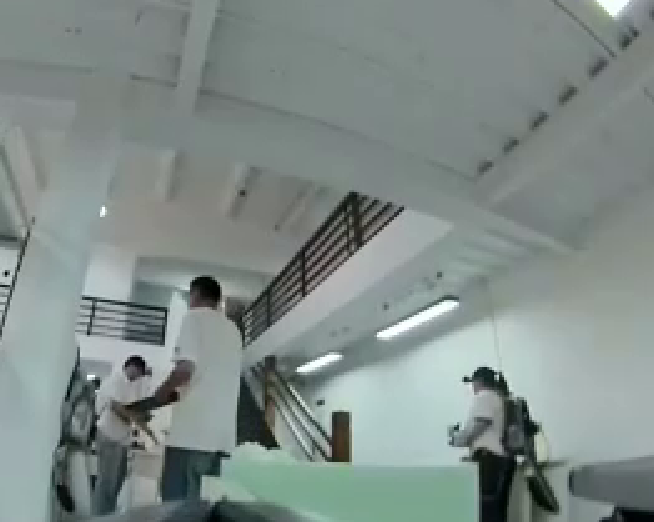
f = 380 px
Measured from the camera, the surface at x=123, y=158 is 615 cm away.
Measured from the camera, the surface at x=123, y=226 is 692 cm away.
Measured from the camera, the surface at x=345, y=203 is 451 cm away.
Measured from the camera, the surface at x=168, y=193 is 715 cm away.
Measured from the camera, the surface at x=43, y=168 is 483 cm away.
